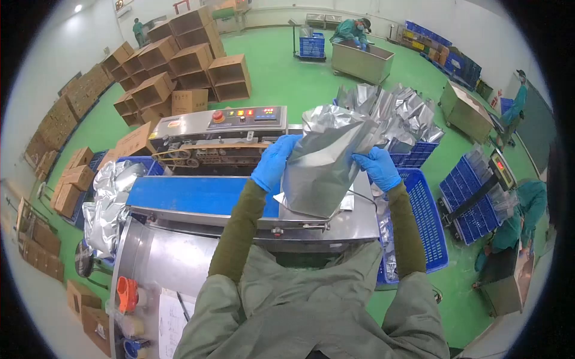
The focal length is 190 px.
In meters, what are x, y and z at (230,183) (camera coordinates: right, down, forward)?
(-0.202, 0.012, 0.635)

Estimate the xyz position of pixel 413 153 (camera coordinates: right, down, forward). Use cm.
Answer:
(102.1, -21.4, 122.8)

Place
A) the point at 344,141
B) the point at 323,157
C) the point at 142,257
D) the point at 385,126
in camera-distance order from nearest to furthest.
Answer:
1. the point at 344,141
2. the point at 323,157
3. the point at 142,257
4. the point at 385,126

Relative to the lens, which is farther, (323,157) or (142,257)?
(142,257)

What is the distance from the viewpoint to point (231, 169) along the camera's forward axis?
2.358 ft

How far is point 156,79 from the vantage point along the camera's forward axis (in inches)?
62.85

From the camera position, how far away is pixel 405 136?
101.9 centimetres

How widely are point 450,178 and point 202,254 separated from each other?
5.652ft

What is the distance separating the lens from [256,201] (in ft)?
1.159

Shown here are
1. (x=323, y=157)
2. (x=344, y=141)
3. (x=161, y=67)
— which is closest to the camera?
(x=344, y=141)

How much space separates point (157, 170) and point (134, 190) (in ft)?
0.812

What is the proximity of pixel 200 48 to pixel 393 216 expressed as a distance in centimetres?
242.3

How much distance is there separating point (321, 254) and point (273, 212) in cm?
65.8

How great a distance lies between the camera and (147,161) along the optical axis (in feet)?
2.901

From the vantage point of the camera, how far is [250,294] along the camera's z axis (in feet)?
1.706

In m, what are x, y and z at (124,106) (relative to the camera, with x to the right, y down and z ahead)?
(-2.505, -1.170, 1.839)

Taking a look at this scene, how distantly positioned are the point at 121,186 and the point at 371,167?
3.440ft

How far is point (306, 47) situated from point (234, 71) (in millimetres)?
2025

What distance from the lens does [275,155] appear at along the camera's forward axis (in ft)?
1.164

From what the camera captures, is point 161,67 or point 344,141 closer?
point 344,141

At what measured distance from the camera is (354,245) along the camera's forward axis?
0.718m

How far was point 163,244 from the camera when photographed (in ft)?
2.012

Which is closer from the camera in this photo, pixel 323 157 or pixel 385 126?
pixel 323 157
